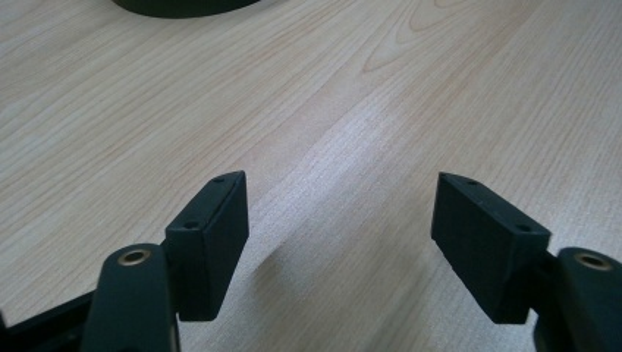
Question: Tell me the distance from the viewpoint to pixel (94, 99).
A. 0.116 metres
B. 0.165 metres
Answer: B. 0.165 metres

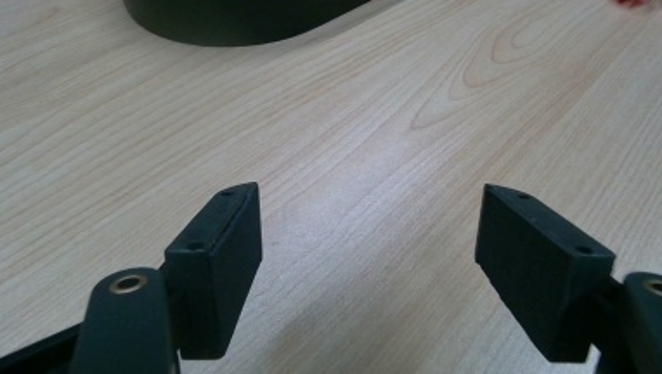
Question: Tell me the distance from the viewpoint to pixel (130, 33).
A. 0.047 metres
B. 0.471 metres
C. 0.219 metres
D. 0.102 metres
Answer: C. 0.219 metres

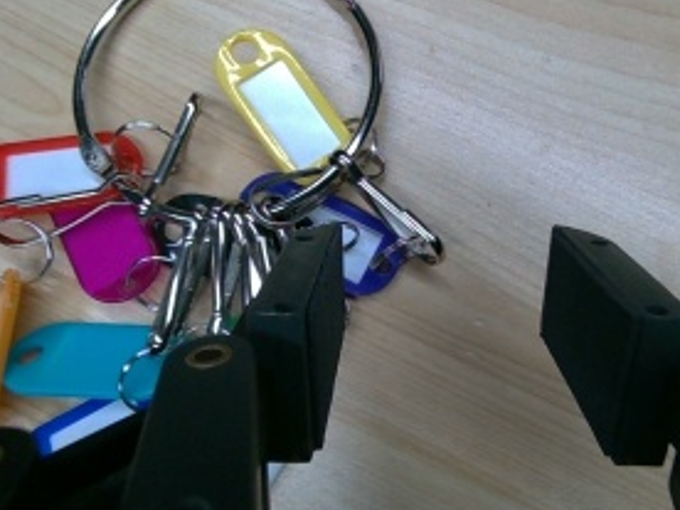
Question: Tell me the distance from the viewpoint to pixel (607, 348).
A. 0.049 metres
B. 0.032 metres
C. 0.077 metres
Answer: C. 0.077 metres

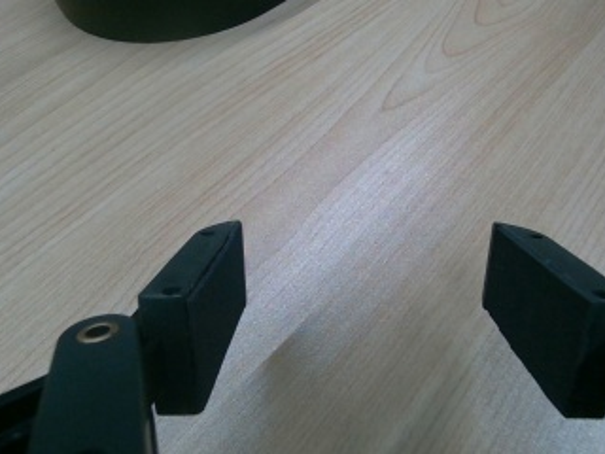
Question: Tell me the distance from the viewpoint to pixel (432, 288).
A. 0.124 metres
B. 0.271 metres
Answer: A. 0.124 metres

